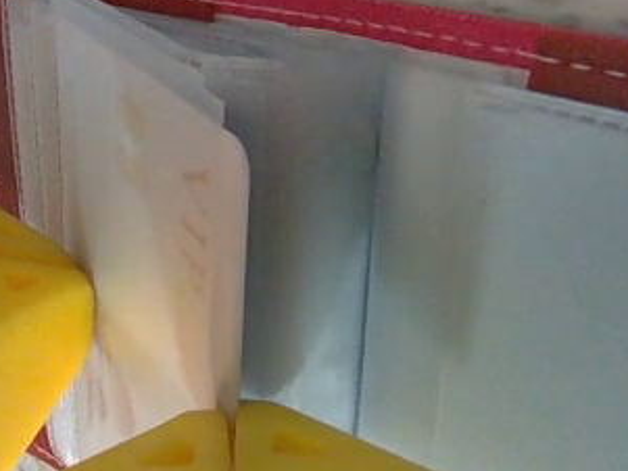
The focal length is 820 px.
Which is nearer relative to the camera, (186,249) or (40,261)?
(186,249)

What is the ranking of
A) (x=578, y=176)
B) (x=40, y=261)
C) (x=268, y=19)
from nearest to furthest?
(x=578, y=176)
(x=268, y=19)
(x=40, y=261)

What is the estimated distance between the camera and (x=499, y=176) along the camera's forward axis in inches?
3.24

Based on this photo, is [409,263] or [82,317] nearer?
[409,263]

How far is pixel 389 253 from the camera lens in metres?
0.09

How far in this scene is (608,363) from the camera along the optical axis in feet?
0.27

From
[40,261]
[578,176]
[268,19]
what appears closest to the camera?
[578,176]

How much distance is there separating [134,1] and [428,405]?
0.215 feet

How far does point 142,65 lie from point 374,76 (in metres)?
0.03

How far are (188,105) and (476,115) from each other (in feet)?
0.10

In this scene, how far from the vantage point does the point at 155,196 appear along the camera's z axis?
0.312 ft

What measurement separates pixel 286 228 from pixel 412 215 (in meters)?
0.01

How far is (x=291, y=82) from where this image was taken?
8.3 centimetres

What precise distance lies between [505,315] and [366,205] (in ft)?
0.06

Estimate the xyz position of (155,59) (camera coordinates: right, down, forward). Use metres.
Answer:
(-0.018, -0.020, 0.089)

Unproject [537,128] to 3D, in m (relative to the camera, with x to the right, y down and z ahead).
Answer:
(0.021, -0.010, 0.079)

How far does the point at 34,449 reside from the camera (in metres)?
0.18

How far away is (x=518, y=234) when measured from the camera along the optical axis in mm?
83

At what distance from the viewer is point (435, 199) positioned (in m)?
0.09

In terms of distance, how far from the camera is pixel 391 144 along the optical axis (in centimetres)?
8.9

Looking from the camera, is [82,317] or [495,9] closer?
[495,9]

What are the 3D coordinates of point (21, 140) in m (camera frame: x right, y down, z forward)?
(-0.049, -0.016, 0.133)
